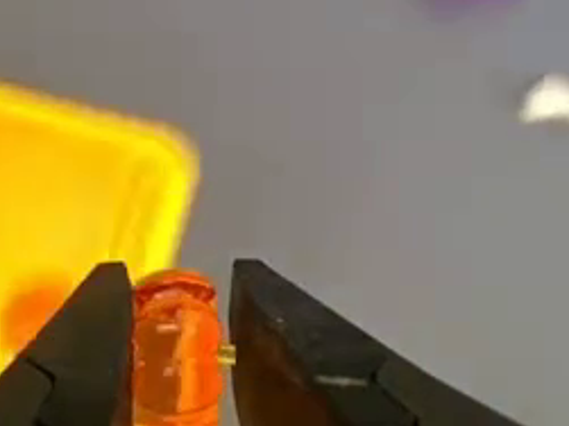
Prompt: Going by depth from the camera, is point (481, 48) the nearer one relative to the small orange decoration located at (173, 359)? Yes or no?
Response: No

